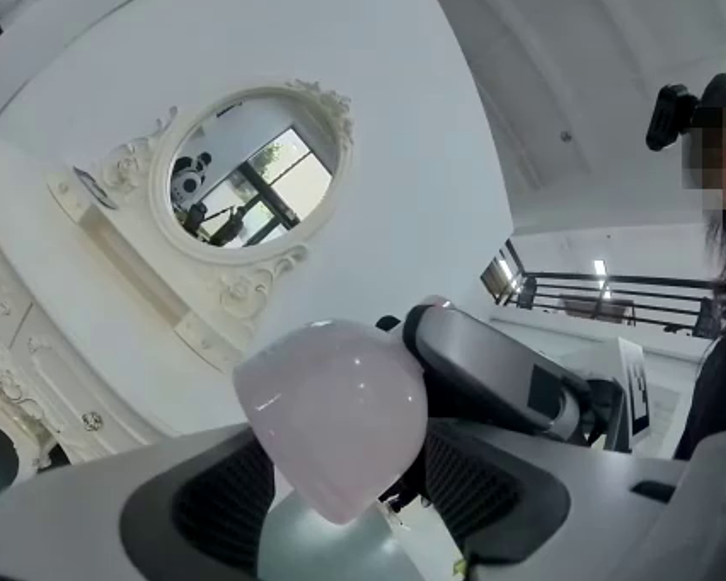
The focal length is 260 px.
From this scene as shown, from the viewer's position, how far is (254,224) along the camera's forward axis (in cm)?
74.2

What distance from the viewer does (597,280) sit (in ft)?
8.689

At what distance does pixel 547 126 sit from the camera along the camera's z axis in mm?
3267

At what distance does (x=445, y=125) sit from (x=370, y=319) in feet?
2.849

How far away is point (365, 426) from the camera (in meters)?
0.090

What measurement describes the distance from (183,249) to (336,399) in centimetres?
73.9

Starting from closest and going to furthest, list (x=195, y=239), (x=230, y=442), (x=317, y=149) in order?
(x=230, y=442) < (x=195, y=239) < (x=317, y=149)

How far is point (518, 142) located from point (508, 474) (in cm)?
528.8

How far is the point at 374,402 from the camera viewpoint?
9.2 centimetres

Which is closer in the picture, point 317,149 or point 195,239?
point 195,239

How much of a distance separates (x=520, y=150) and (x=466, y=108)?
4016mm

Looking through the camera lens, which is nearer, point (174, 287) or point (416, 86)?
point (174, 287)

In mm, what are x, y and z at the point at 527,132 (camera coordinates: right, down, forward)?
(2791, -2702, 3525)

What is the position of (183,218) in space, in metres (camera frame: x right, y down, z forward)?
(-0.526, -0.211, 0.649)

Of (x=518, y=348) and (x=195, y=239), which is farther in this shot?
(x=195, y=239)

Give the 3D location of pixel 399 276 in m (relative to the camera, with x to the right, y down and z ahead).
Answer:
(0.131, -0.049, 0.911)

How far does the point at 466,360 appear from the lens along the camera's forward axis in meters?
0.096

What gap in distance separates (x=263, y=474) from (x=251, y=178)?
0.825m

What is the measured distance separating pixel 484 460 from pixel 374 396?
1.77 inches

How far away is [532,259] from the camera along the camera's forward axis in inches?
182.91

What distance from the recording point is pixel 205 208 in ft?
2.229

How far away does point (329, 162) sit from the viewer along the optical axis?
0.801m

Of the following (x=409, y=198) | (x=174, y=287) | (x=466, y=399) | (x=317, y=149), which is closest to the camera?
(x=466, y=399)
